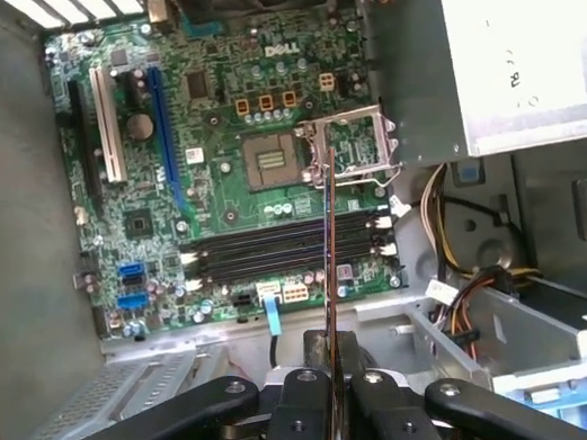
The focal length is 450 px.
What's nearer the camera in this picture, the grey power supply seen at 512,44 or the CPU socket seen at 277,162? grey power supply
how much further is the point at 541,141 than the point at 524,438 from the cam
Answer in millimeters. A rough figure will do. 121
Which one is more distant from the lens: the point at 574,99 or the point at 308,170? point at 308,170
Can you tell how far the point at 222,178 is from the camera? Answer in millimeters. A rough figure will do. 350
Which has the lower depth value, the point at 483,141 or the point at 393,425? point at 393,425
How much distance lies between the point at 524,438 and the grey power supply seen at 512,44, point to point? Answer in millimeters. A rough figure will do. 182
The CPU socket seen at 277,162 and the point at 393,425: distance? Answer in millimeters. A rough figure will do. 276
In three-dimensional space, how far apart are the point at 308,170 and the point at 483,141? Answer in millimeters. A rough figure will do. 161
